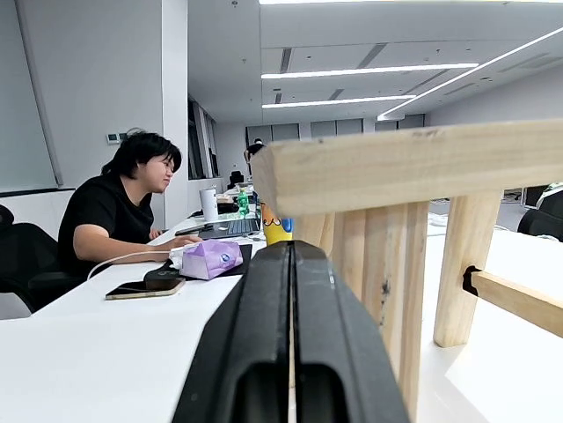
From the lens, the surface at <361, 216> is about 0.12 meters away.
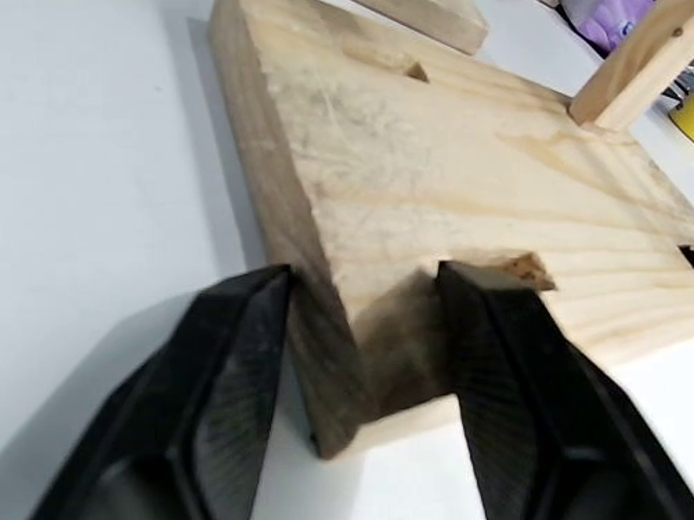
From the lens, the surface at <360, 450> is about 0.09 meters away.
